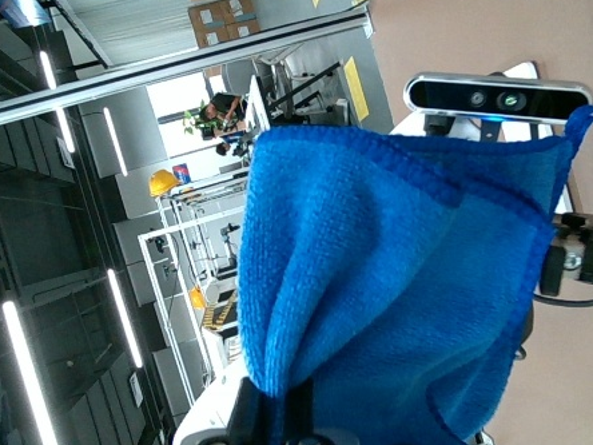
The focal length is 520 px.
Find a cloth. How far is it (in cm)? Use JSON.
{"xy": [401, 282], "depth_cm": 14.8}
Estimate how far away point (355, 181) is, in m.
0.15
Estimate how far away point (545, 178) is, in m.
0.16
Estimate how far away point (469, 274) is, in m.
0.17
